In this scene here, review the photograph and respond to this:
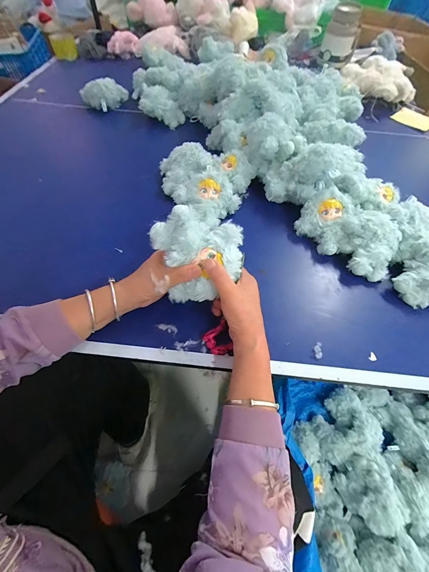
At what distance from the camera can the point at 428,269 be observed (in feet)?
1.402

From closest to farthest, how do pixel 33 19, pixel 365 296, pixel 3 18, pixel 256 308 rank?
pixel 256 308
pixel 365 296
pixel 3 18
pixel 33 19

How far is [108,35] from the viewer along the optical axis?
92.8 cm

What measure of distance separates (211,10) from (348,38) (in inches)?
25.38

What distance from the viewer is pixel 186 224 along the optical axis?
33.9 cm

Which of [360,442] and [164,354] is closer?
[164,354]

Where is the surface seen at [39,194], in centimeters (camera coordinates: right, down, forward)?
(-41.7, -21.7, 60.2)

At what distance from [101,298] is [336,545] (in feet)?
2.572

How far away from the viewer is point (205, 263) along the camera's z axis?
34.5 cm

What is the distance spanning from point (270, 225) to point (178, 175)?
230 millimetres

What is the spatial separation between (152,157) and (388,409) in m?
1.133

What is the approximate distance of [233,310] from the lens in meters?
0.330

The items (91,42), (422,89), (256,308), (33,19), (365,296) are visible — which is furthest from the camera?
(33,19)

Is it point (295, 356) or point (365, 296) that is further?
point (365, 296)

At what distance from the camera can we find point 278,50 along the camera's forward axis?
745 mm

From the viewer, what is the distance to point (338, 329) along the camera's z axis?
41.7cm

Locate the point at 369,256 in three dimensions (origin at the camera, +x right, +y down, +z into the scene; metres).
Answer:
(0.274, -0.051, 0.446)

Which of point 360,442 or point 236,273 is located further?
point 360,442

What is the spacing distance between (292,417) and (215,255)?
502 mm

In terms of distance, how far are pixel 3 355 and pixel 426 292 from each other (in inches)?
24.83

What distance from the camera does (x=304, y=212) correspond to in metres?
0.506

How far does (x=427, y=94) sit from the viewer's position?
105.9cm

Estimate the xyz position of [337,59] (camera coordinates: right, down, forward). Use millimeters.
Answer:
(409, -755, 842)
